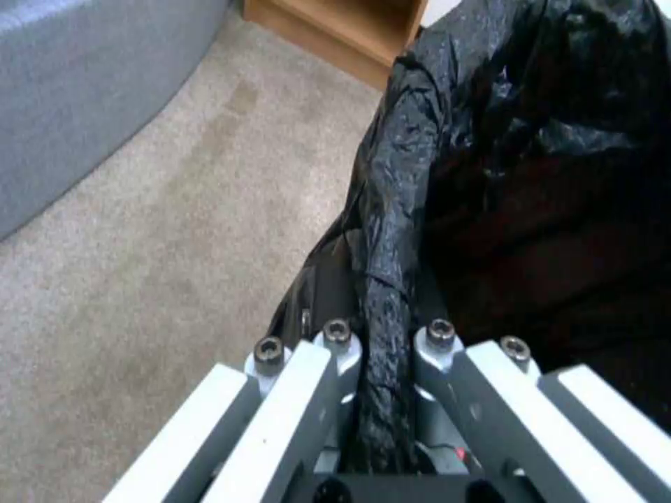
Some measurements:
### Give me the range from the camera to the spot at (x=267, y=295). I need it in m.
0.468m

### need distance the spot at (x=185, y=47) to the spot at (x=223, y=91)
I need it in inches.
3.3in

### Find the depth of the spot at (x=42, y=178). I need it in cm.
40.4cm

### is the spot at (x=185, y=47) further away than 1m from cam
no

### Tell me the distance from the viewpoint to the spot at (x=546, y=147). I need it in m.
0.181m

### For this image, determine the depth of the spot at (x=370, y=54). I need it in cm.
81.1cm

